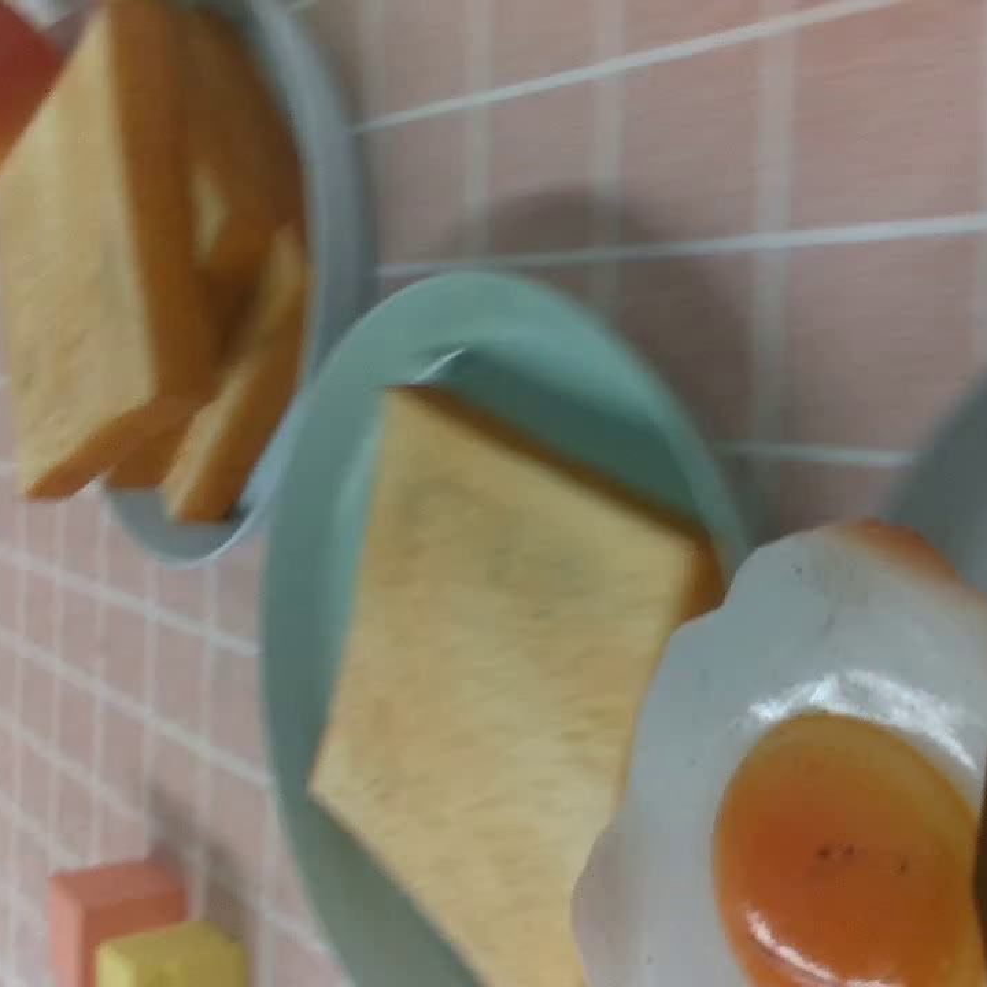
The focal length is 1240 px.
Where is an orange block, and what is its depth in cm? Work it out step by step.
Location: (117, 899)
Endpoints: (49, 934), (185, 910)
Span in pixels = √((185 − 49)² + (934 − 910)²) = 138 px
True span ≈ 4.6 cm
Distance from the camera = focal length × true span ÷ span in pixels = 1240 × 4.6 ÷ 138 = 41.3 cm
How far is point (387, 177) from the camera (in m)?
0.34
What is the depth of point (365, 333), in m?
0.31
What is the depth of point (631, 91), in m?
0.27
